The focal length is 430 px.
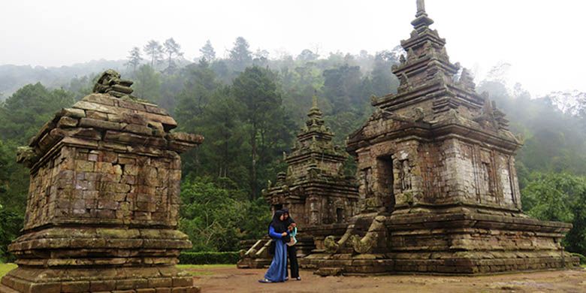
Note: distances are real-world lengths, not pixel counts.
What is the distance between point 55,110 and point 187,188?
23.5m

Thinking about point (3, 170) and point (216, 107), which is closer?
point (3, 170)

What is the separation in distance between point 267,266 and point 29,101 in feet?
138

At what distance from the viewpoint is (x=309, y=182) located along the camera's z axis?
929 inches

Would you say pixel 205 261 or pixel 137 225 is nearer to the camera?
pixel 137 225

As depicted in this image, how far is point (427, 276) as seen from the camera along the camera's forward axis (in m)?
11.6

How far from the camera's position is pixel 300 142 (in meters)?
27.2

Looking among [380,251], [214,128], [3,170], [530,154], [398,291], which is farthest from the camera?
[530,154]

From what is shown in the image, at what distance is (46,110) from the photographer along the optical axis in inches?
1857

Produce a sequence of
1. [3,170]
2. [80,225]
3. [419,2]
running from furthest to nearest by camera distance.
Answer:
[3,170] → [419,2] → [80,225]

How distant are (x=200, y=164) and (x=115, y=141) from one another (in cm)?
3654

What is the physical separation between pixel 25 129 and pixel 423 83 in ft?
140

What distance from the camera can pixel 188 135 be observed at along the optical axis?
8.59 metres

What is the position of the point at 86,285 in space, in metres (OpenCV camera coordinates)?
(-3.21, 2.16, 6.66)

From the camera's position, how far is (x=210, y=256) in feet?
79.1

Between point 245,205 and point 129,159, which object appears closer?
point 129,159

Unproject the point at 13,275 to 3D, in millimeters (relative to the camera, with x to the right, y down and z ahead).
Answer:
(-5309, 2444, 8156)

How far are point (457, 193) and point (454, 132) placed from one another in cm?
203

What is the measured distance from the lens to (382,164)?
15.7m

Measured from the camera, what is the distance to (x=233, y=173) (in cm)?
4278

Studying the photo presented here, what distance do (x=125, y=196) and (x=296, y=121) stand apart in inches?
1997

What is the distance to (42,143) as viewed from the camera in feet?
26.9

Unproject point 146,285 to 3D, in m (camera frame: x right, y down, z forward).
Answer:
(-2.41, 2.29, 7.09)
